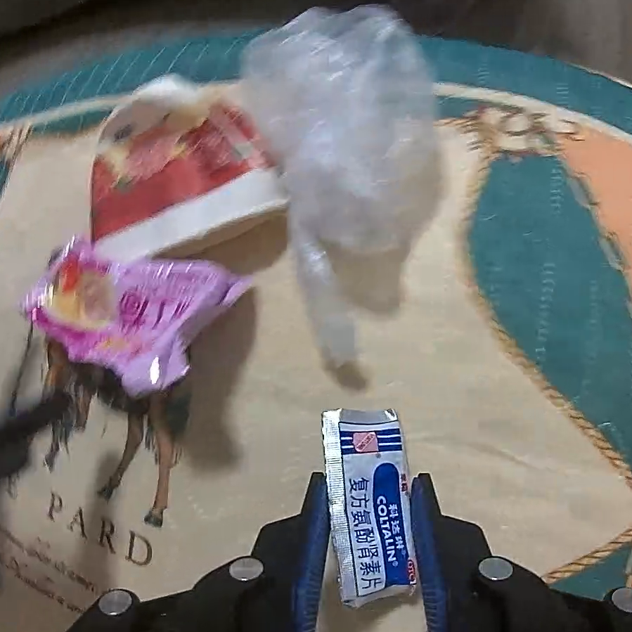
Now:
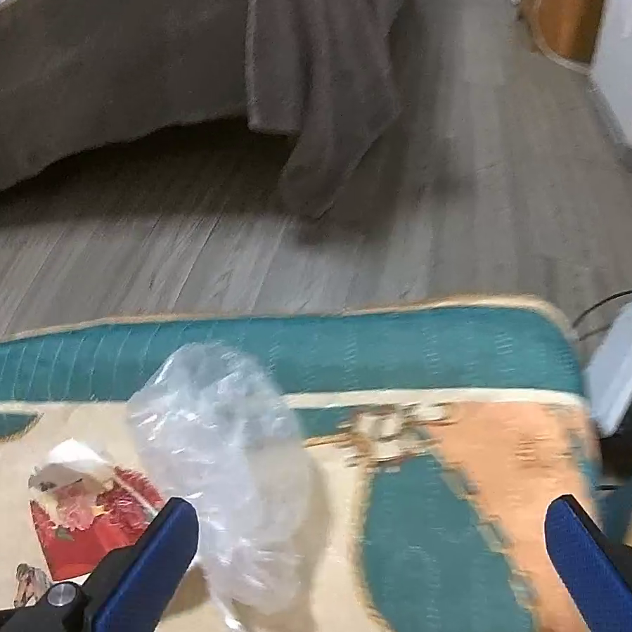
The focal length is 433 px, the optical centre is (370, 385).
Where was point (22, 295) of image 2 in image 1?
hidden
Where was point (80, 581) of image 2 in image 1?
[128, 234]
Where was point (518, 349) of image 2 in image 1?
out of view
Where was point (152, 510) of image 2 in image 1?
[244, 146]
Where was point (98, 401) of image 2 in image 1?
[197, 85]
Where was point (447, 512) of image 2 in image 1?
[567, 212]
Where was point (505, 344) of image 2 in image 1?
[629, 106]
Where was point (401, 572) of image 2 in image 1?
[513, 255]
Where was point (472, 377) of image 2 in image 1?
[598, 114]
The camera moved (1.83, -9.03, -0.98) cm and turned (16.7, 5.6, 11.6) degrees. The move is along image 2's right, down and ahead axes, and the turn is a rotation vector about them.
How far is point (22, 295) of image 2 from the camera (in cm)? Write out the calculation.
Same point in image 1: hidden, so can't triangulate
Depth ≈ 58.0 cm
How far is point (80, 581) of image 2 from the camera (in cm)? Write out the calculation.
Same point in image 1: (128, 234)
Lens distortion: too large to triangulate
Depth ≈ 15.7 cm
